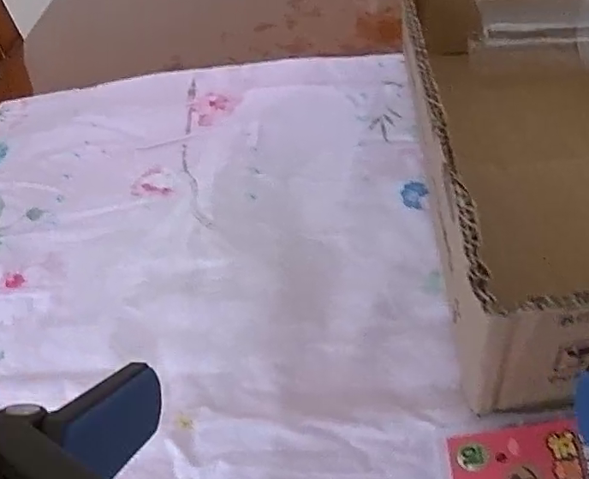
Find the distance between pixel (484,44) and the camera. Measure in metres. Approx. 0.36 metres.
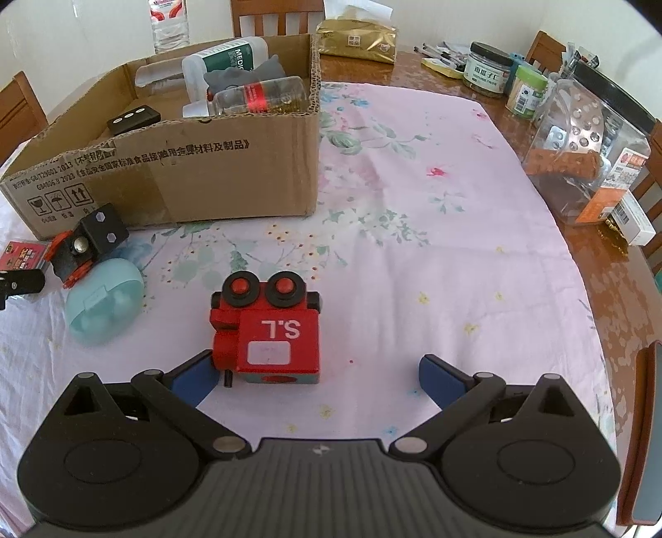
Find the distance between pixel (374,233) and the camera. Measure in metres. Approx. 0.20 metres.
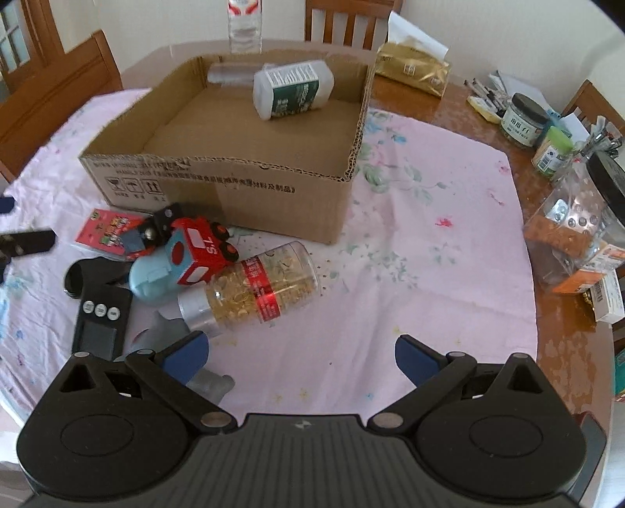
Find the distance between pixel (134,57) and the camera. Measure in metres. Approx. 1.11 metres.
